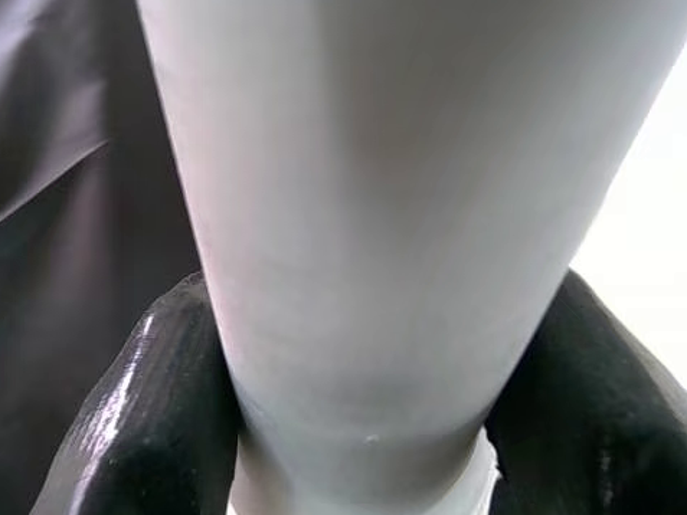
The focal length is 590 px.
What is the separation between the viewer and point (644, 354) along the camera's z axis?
0.065 meters

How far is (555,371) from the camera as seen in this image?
0.064 metres

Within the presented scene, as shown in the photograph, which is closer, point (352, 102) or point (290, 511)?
point (352, 102)

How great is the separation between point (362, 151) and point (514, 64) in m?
0.015

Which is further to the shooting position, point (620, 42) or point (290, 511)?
point (290, 511)

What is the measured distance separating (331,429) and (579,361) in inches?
1.07

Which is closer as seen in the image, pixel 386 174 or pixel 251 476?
pixel 386 174

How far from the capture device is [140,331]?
0.218 ft

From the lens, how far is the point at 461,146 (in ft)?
0.172

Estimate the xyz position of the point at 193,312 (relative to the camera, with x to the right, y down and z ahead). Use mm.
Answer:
(-17, 6, 68)

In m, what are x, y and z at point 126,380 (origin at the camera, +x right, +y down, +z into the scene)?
(-0.023, 0.013, 0.061)

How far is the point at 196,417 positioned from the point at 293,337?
14 mm

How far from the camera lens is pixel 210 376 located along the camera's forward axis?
63 mm

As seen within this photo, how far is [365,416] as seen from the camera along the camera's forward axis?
62mm

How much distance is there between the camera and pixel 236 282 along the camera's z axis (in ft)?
0.185

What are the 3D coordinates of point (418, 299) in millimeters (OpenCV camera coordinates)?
(7, 4, 55)

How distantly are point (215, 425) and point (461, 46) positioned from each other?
46mm

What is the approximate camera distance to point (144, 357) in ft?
0.205

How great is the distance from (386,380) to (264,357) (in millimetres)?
13

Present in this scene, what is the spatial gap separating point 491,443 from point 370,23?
0.176 ft

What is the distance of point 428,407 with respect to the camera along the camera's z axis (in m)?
0.062
